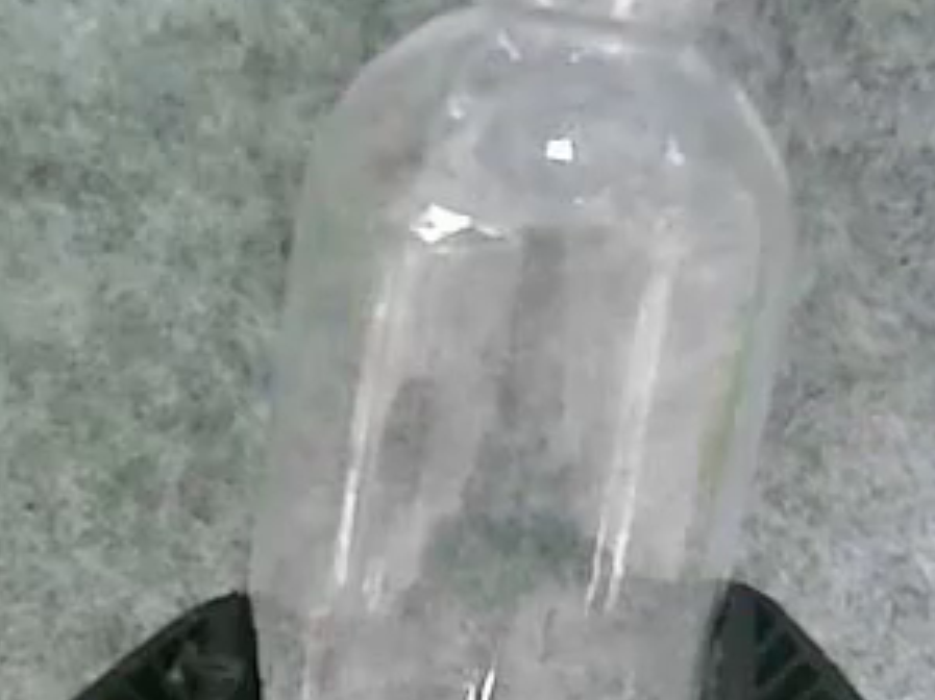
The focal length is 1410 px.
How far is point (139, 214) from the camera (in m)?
0.133
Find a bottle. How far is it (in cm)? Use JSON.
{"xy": [542, 251], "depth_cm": 12.9}
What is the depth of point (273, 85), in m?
0.133
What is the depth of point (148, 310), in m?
0.135
